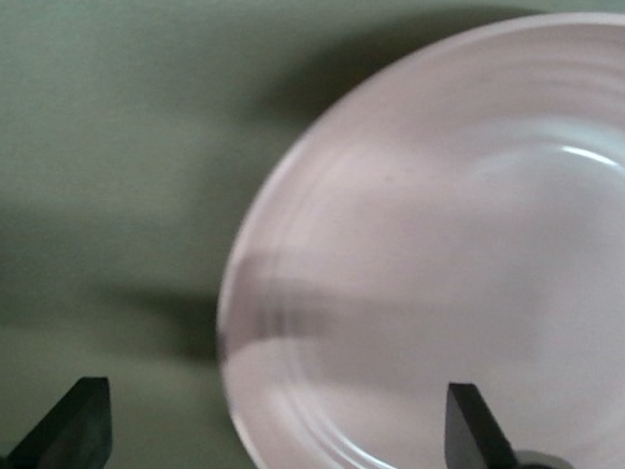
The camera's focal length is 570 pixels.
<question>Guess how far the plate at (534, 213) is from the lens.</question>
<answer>7.4 in</answer>
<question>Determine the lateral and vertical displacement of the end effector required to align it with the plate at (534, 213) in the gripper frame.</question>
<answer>Right: 3.2 in; up: 2.2 in</answer>
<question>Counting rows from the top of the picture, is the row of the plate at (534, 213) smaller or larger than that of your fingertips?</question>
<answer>Smaller</answer>
